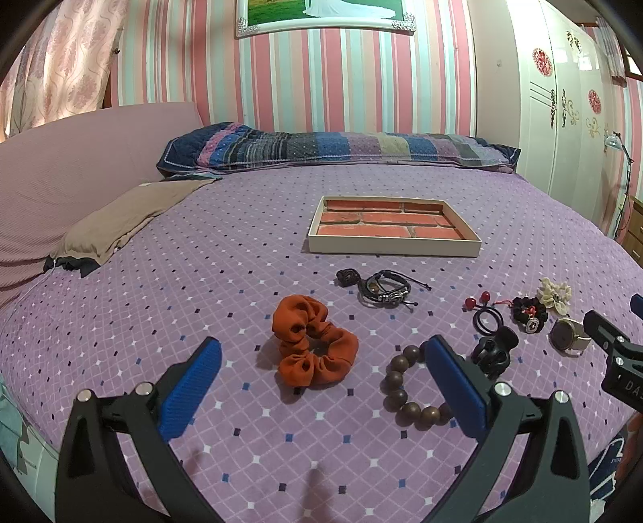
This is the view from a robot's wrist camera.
How wide is the orange scrunchie at column 297, row 316, so I know how far to open the claw? In cm, please.
Answer: 7.0 cm
How far back from the lens is the tan cloth at column 144, row 200? In cm, please.
Answer: 74.5 cm
